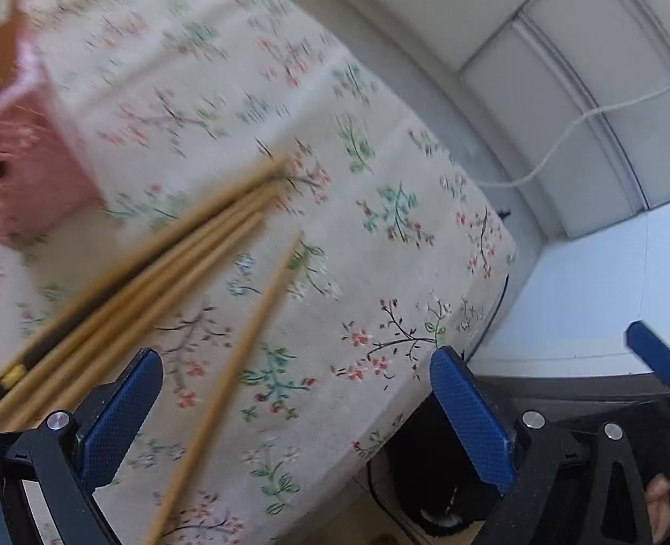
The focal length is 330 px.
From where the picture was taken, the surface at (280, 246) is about 7 in away.
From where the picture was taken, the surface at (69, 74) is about 6 in away.
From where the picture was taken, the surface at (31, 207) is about 4 in away.
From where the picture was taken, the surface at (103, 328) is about 5 in away.
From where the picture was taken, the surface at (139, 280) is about 6 in away.
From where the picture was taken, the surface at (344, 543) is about 16 in away.
